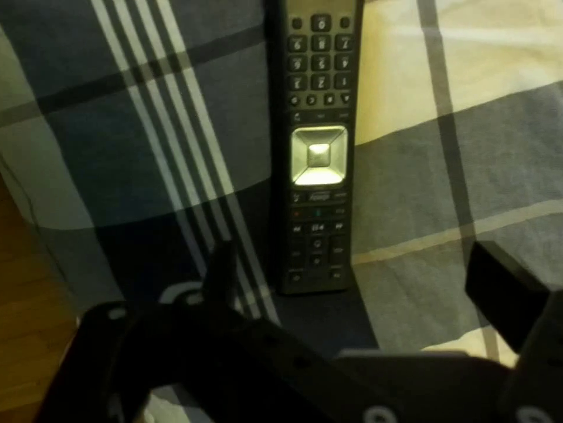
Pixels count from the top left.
the surface at [411, 258] further from lens than the remote controller at [318, 155]
Format: JSON
Answer:
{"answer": true}
So how far away from us is the surface at [386, 317] in this picture (centimetres)? Format: JSON
Answer:
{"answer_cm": 30.8}
Give the 3D distance separating the remote controller at [318, 155] and the surface at [233, 168]. I need it in centimetres. Format: JSON
Answer:
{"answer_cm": 5.1}
